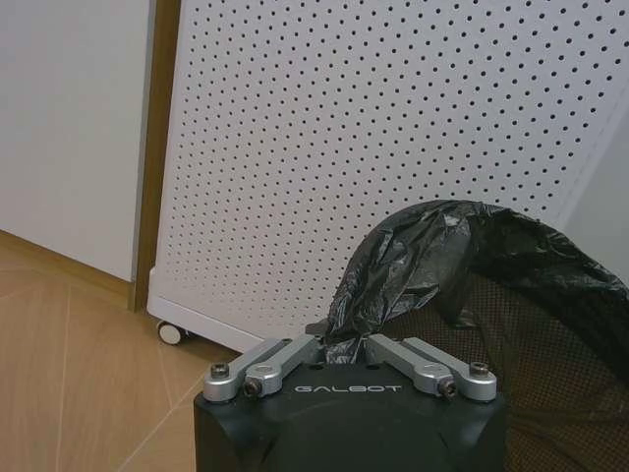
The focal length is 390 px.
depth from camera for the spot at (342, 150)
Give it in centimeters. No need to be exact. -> 49 cm
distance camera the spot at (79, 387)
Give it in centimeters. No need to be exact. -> 58 cm
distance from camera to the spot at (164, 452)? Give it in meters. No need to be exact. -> 0.52 m
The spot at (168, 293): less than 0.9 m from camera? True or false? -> true
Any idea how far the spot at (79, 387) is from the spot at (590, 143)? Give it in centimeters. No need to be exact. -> 75 cm
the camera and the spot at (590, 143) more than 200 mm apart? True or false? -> true
